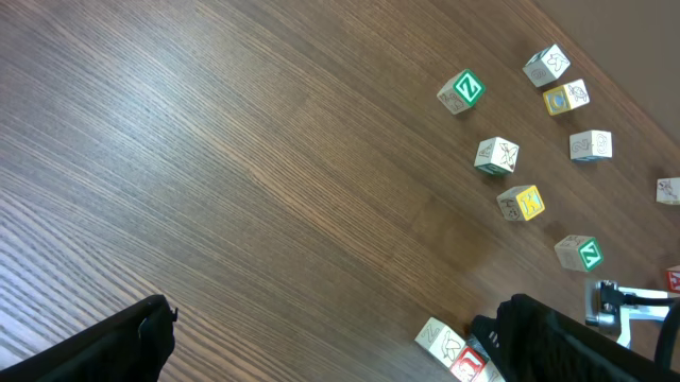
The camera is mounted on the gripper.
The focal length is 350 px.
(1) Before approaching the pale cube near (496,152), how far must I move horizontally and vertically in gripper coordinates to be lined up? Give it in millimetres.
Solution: Right by 163 mm, down by 48 mm.
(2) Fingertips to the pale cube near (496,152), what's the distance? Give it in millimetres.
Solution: 319 mm.
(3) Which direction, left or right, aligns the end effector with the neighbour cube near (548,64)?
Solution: Right.
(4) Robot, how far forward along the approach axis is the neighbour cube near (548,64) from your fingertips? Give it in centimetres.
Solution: 33.9 cm.
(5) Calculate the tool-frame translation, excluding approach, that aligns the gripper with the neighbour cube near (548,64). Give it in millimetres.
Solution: Right by 235 mm, up by 33 mm.
